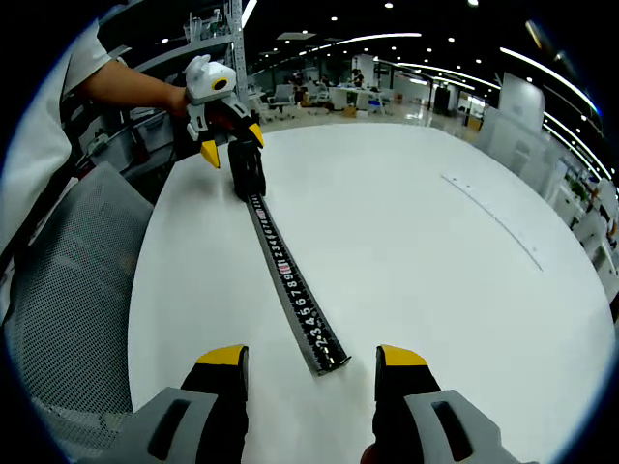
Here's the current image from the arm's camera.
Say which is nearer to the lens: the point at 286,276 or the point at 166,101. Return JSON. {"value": "point at 286,276"}
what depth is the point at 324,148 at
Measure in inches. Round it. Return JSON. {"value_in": 17}
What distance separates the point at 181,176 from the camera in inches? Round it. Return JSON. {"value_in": 15}
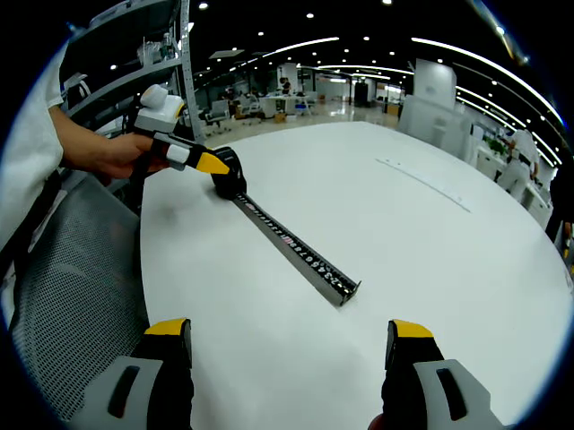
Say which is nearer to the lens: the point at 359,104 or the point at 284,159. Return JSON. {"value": "point at 284,159"}
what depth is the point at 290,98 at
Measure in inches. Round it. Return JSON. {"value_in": 150}
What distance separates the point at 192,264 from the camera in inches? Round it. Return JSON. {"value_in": 8}
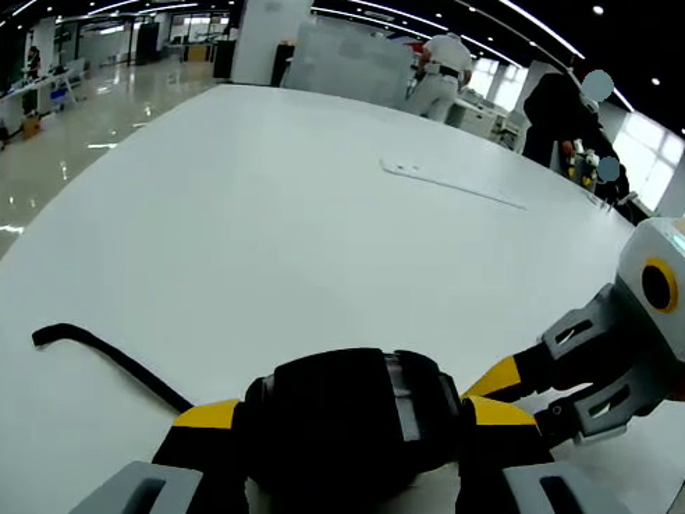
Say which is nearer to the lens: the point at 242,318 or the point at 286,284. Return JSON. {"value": "point at 242,318"}
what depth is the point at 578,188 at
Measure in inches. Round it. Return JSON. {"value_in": 40}
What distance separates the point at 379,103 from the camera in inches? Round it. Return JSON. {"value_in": 39}
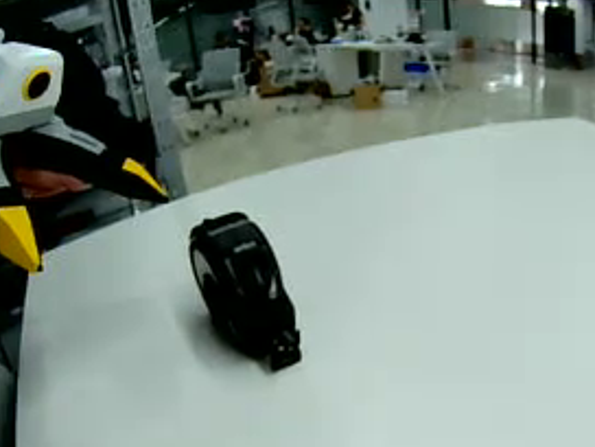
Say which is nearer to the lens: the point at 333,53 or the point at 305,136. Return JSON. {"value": "point at 305,136"}
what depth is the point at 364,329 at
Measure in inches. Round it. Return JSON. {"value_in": 13}
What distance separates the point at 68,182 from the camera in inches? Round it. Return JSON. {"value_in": 13}
